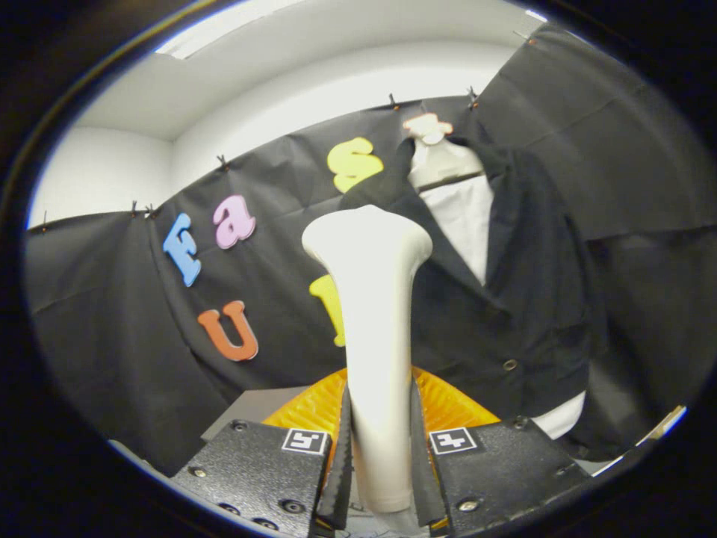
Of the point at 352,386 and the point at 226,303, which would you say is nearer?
the point at 352,386

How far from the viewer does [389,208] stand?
0.356 meters

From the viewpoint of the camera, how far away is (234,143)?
885 millimetres

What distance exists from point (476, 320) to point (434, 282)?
0.324ft

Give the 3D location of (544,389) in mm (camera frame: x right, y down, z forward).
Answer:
(344, 265, 291)

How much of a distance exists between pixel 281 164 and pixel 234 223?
1.068 feet

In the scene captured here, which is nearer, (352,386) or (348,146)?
(352,386)

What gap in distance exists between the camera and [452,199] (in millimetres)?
348

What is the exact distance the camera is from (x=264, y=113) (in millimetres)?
875

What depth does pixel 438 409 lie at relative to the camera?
8.5 cm

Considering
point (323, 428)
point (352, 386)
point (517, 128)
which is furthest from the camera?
point (517, 128)

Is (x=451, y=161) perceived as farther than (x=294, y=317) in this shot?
No

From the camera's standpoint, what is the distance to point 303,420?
79 mm

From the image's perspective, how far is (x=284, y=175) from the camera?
839mm

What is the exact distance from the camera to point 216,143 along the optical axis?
89.8cm

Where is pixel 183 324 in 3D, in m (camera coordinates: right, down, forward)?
(-0.864, 0.298, 0.901)

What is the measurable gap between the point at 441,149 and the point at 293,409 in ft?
1.515

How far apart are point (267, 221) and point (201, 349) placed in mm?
769

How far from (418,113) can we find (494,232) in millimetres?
857

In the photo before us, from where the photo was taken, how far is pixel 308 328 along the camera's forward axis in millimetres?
875

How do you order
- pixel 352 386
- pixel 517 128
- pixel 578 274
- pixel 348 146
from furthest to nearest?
pixel 348 146 > pixel 517 128 > pixel 578 274 > pixel 352 386

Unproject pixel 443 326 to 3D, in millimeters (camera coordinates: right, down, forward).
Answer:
(129, 103, 345)

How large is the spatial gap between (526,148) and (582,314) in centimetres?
64.5
